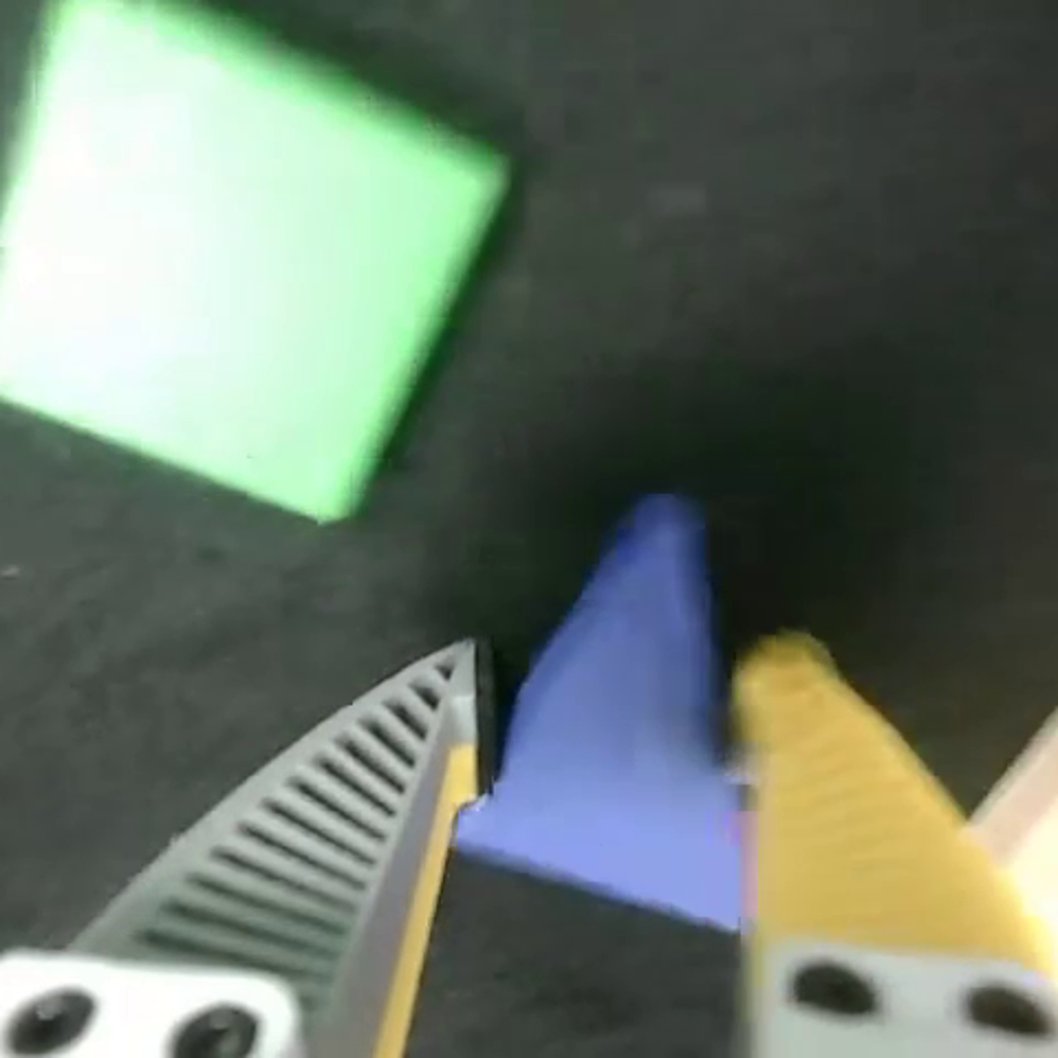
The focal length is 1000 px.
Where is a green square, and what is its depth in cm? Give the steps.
Location: (239, 236)
Edge pixels: (144, 452), (294, 56)
Size in the image = sqrt((294 - 144)**2 + (452 - 56)**2) = 423 px
Actual size ~ 3.4 cm
Depth = focal length * actual size / size in the image = 1000 * 3.4 / 423 = 8.0 cm
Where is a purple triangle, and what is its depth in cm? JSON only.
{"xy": [611, 803], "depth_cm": 11.5}
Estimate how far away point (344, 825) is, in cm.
9.1
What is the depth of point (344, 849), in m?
0.090
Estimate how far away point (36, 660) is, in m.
0.108
